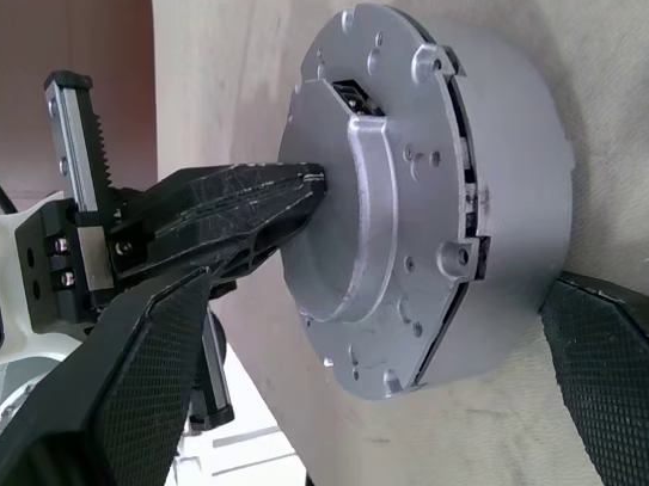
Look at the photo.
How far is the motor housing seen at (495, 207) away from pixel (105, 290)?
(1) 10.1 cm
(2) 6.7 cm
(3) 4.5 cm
1

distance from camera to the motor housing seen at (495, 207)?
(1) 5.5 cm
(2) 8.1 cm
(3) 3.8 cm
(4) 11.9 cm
2

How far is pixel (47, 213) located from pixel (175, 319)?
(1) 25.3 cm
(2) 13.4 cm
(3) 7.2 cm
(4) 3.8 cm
3

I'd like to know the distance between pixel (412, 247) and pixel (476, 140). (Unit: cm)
2.4 cm

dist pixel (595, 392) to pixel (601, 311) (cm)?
1.4 cm

